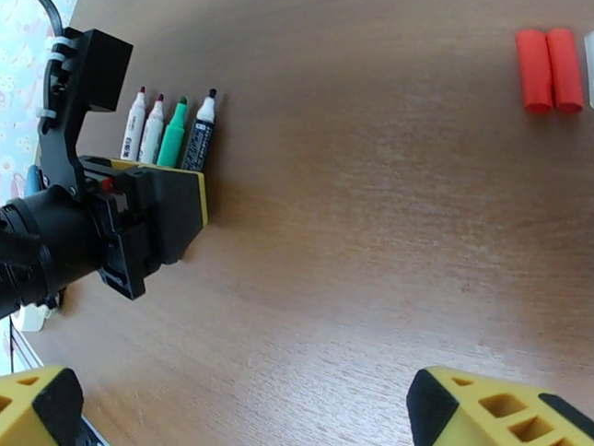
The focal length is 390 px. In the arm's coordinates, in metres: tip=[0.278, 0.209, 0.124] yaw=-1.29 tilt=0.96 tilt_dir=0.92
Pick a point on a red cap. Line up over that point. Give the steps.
Red cap: at (534, 59)
Going straight down, the gripper lands at: (407, 331)
Offset right in the picture ≈ 0.086 m
Offset up in the picture ≈ 0.116 m
Picture right, in the arm's axes = (cos(yaw), sin(yaw)) = (cos(-1.29), sin(-1.29)) = (0.277, -0.961)
Picture up, in the arm's axes = (-sin(yaw), cos(yaw)) = (0.961, 0.277)
Move = offset right × picture right + offset up × picture up = 0.086 × (0.277, -0.961) + 0.116 × (0.961, 0.277) = (0.135, -0.051) m
New position = tip + move = (0.278, 0.209) + (0.135, -0.051) = (0.413, 0.158) m
Length of the move = √(0.135² + (-0.051)²) = 0.144 m
Already lined up (within 0.02 m)? 0.144 ≥ 0.02, so no
